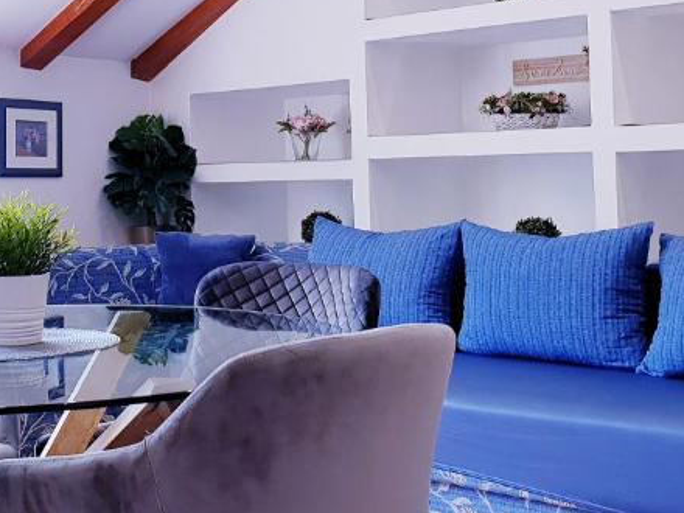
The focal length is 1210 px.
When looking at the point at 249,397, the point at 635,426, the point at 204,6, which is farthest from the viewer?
the point at 204,6

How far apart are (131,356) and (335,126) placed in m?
3.33

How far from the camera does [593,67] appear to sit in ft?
13.8

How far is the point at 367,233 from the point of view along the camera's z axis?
4237 millimetres

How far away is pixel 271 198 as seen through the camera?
5.74m

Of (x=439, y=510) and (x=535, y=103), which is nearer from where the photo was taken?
(x=439, y=510)

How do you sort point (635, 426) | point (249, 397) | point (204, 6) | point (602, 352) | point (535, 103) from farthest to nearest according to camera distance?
point (204, 6), point (535, 103), point (602, 352), point (635, 426), point (249, 397)

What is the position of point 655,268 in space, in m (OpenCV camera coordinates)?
(0.92, 0.03, 3.75)

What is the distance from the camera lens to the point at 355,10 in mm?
4884

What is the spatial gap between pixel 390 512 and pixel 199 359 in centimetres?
52

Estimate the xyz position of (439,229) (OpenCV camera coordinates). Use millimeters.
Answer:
(315, -94, 4065)

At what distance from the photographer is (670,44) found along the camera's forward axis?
172 inches

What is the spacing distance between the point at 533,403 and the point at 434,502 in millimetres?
459

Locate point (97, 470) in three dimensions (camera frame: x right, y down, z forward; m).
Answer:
(-0.34, 0.29, 1.66)

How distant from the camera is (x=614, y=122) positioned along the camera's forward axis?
13.6ft

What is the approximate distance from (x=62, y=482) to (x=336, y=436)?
0.38m

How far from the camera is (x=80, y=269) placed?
4.54m

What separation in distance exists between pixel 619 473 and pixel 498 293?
3.06 ft

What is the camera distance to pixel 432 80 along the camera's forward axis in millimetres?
5051

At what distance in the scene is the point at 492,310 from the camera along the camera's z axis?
12.7ft

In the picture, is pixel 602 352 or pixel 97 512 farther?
pixel 602 352

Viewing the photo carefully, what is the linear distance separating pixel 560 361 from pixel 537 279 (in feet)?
0.83

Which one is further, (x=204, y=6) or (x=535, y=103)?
(x=204, y=6)
